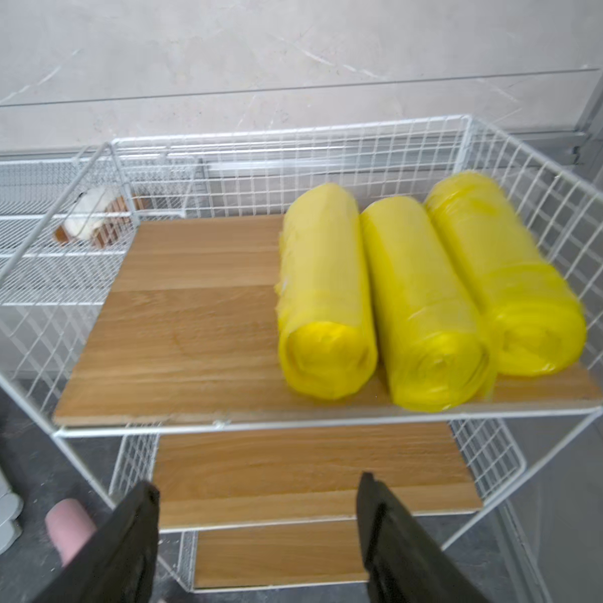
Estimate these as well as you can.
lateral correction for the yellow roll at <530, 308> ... right
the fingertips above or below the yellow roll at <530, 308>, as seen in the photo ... below
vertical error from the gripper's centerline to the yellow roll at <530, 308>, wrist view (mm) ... 16 up
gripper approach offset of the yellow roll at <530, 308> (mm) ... 76
